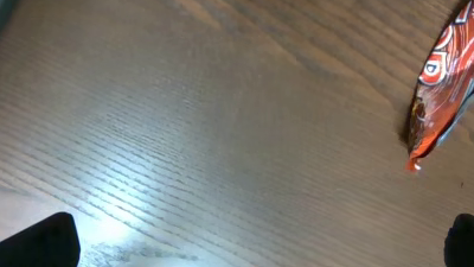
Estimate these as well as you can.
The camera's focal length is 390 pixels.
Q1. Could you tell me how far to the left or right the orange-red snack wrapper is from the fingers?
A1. 0.171 m right, approximately.

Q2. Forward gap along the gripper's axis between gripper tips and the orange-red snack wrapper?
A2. Roughly 0.227 m.

